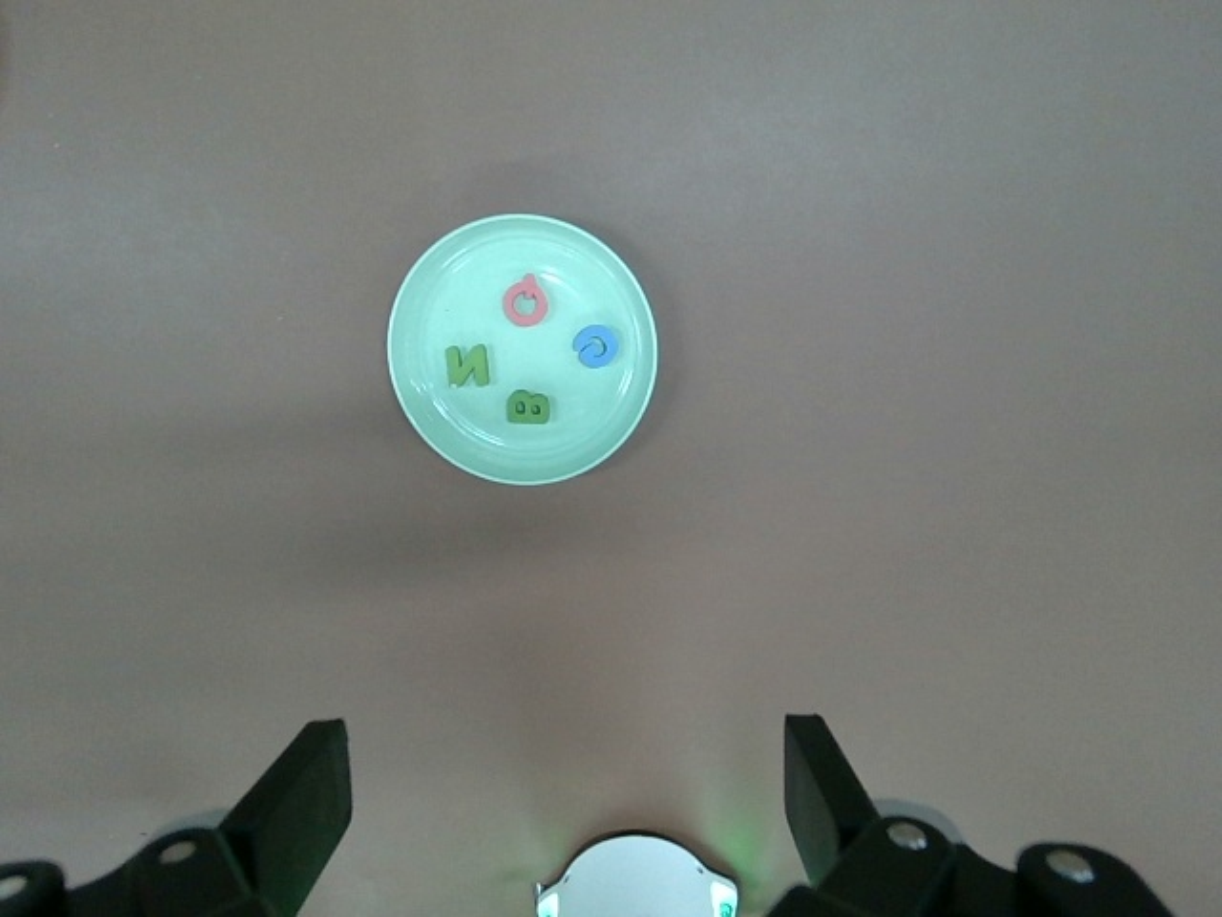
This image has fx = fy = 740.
- What's the mint green plate at (524, 339)'s width?
- I'd put it at 0.196 m.
